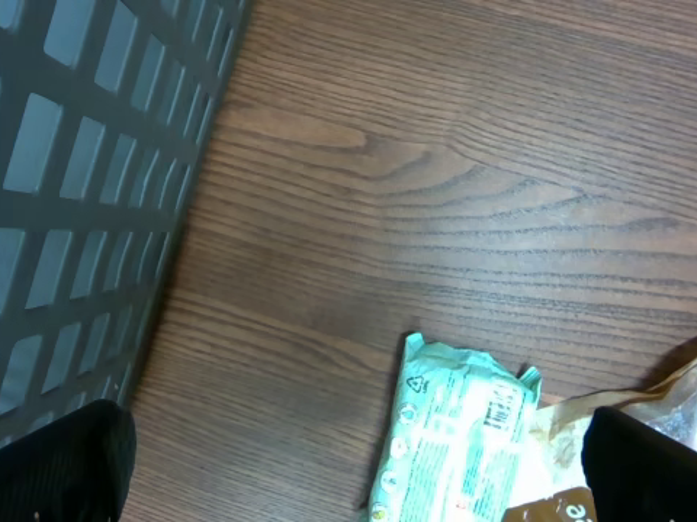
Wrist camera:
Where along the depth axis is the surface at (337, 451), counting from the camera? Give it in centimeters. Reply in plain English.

Looking through the camera, the surface at (337, 451) is about 28.7 centimeters away.

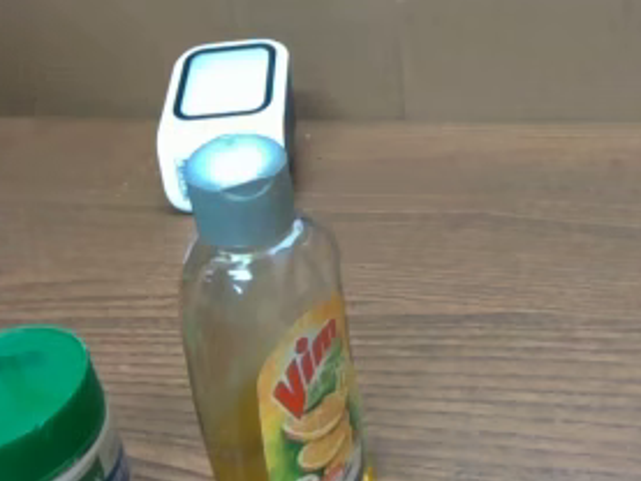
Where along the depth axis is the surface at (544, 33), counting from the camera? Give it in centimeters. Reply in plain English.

Looking through the camera, the surface at (544, 33) is about 56.2 centimeters away.

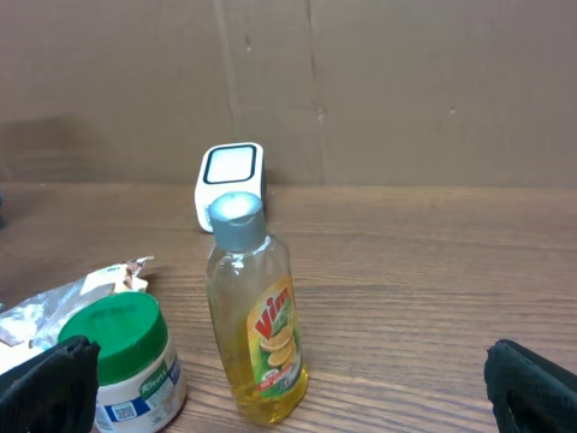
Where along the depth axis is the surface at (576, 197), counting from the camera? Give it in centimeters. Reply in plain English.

Looking through the camera, the surface at (576, 197) is about 50.7 centimeters away.

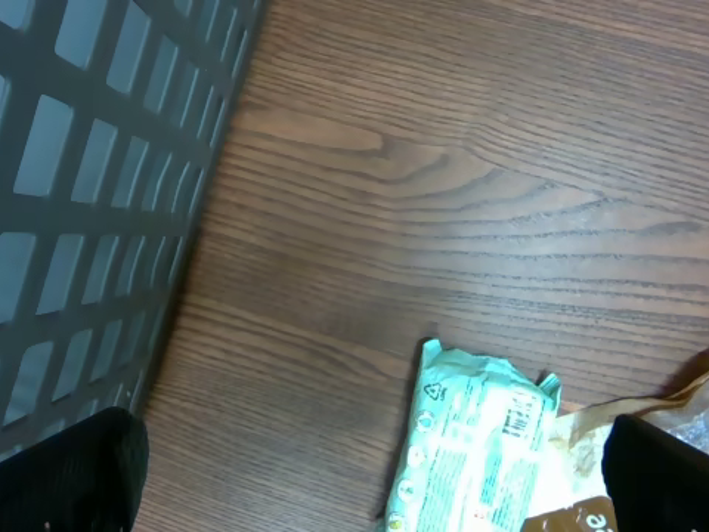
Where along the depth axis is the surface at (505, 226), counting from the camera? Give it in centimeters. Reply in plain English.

Looking through the camera, the surface at (505, 226) is about 27.5 centimeters away.

